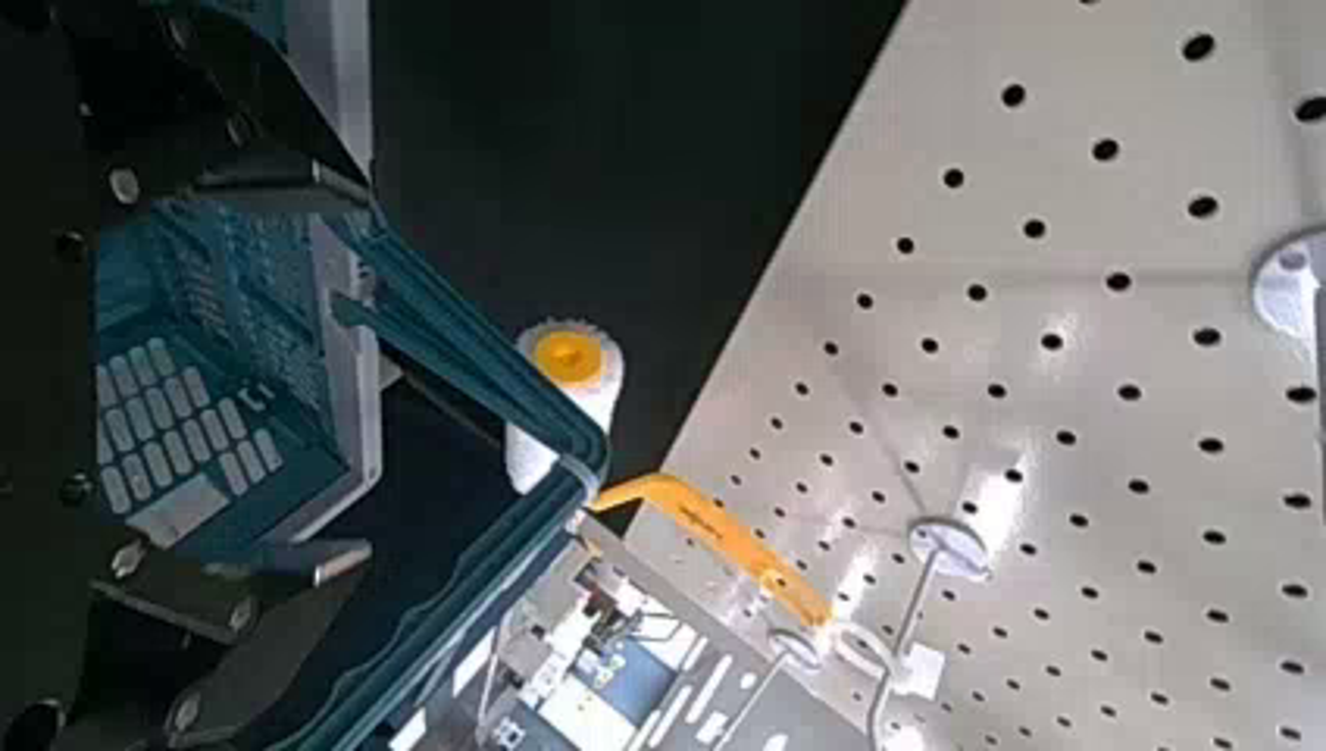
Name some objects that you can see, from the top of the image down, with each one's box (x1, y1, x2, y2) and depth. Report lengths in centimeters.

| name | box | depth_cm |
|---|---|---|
| white pegboard | [666, 0, 1326, 751] | 22.3 |
| white fluffy brush | [507, 319, 625, 494] | 25.4 |
| yellow plastic handle | [591, 473, 832, 629] | 27.7 |

